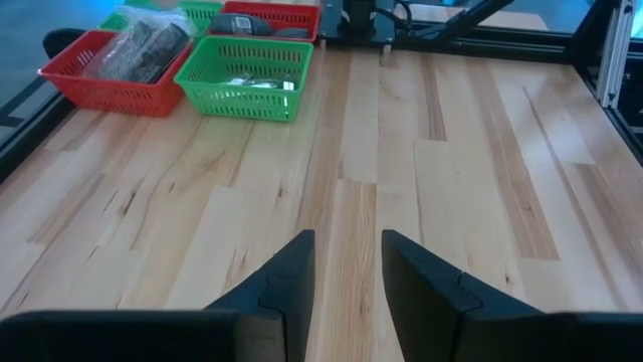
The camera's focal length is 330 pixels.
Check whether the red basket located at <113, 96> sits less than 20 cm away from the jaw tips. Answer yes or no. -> no
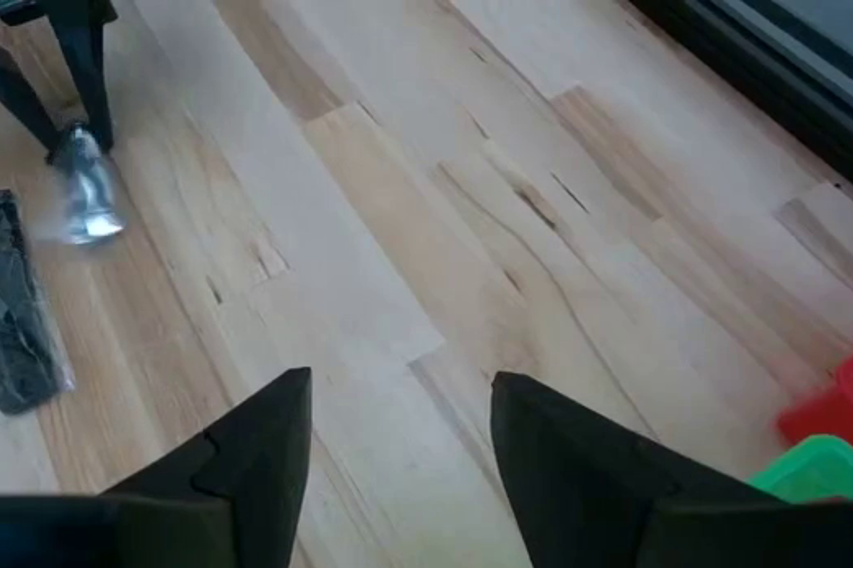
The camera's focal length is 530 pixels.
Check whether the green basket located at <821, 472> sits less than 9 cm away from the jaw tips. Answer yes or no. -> no
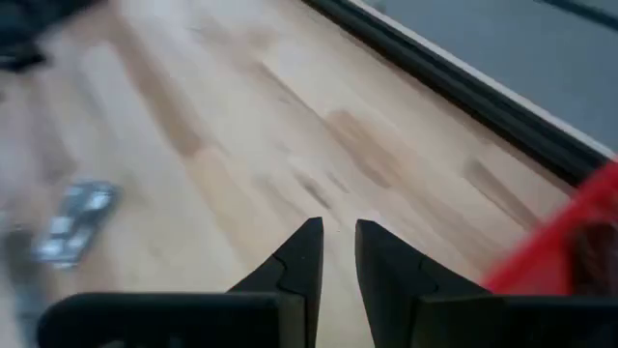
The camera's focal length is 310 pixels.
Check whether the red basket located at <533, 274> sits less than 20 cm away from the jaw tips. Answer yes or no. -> yes
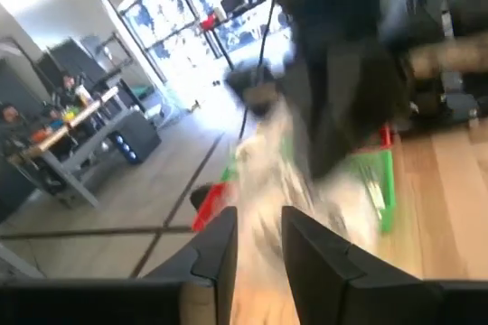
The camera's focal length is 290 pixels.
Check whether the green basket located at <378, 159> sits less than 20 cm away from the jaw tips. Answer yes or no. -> no
